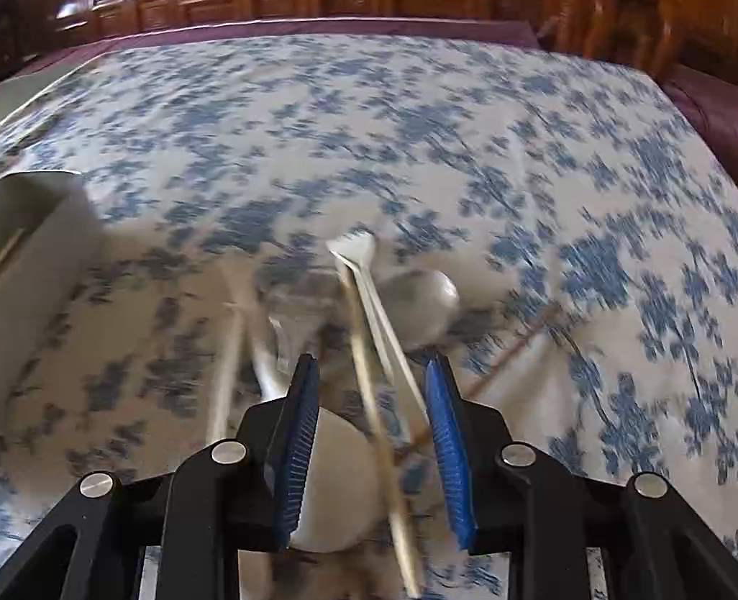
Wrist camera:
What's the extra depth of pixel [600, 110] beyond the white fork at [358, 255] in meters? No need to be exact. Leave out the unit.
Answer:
0.17
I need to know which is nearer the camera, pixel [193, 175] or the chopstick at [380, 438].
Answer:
chopstick at [380, 438]
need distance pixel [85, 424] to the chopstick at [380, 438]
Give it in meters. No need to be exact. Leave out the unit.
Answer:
0.15
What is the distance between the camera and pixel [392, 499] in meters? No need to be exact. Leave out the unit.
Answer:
0.16
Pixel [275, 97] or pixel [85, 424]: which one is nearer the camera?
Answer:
pixel [85, 424]
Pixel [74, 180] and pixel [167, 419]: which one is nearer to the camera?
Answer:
pixel [167, 419]
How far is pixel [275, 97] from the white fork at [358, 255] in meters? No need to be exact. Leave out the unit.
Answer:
0.28
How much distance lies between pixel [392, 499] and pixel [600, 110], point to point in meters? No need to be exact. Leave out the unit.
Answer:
0.45
